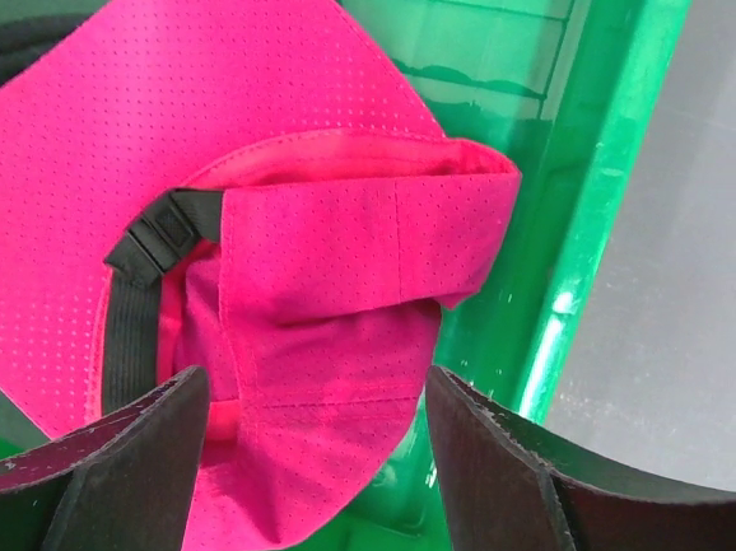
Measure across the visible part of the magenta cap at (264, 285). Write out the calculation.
Real size ~ 19.1 cm
Endpoints: (27, 67), (411, 420)
Size in the image = sqrt((411 - 27)**2 + (420 - 67)**2) = 522 px
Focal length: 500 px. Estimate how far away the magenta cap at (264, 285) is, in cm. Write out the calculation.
Depth = focal length * real size / size in the image = 500 * 19.1 / 522 = 18.3 cm
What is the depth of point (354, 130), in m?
0.177
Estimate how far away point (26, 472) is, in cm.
7.3
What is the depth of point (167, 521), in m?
0.109
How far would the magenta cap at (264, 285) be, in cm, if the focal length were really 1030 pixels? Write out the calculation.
Depth = focal length * real size / size in the image = 1030 * 19.1 / 522 = 37.7 cm
